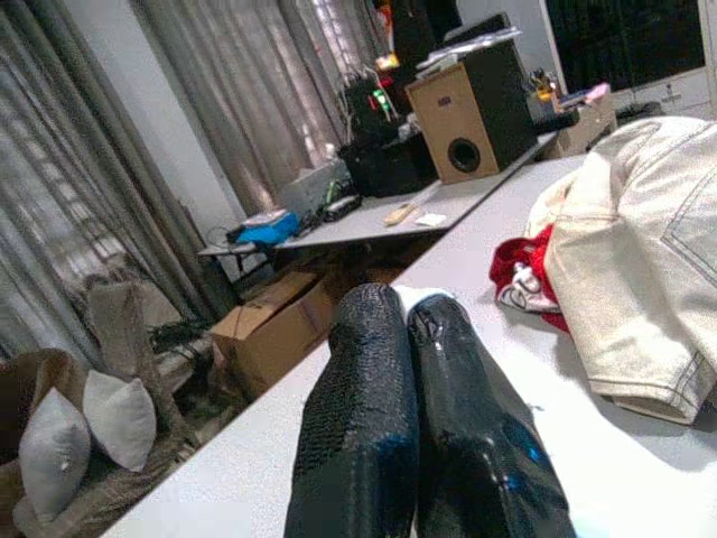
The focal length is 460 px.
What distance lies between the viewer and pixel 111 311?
1345mm

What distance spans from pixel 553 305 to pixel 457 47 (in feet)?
3.391

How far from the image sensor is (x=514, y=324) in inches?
25.42

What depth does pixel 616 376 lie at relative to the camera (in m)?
0.441

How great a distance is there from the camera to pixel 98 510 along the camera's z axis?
3.805 feet

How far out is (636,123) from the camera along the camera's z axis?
0.597 metres

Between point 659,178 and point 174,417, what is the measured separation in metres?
1.330

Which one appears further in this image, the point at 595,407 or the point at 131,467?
the point at 131,467

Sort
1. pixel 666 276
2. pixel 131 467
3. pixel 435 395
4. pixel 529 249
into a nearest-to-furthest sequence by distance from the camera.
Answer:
pixel 435 395
pixel 666 276
pixel 529 249
pixel 131 467

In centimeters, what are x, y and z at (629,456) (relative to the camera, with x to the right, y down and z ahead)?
(23.8, 16.1, 40.6)

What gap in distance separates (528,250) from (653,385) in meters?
0.279

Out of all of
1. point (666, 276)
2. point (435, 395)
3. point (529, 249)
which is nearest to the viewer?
point (435, 395)

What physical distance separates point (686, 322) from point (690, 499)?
147 millimetres

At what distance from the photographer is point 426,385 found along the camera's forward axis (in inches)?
2.70

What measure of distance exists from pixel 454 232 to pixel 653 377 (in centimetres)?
69.1

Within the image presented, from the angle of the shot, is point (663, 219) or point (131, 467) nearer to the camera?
point (663, 219)

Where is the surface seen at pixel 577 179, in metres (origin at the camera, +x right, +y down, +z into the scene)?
(0.297, -0.133, 0.627)

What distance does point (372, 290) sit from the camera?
8.9 cm

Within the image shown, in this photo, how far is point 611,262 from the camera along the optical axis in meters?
0.493

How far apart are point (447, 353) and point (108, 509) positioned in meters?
1.412

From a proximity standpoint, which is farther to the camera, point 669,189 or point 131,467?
point 131,467

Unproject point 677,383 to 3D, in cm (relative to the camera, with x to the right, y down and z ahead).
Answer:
(27.5, 9.4, 39.7)

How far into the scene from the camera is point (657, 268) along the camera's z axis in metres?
0.440
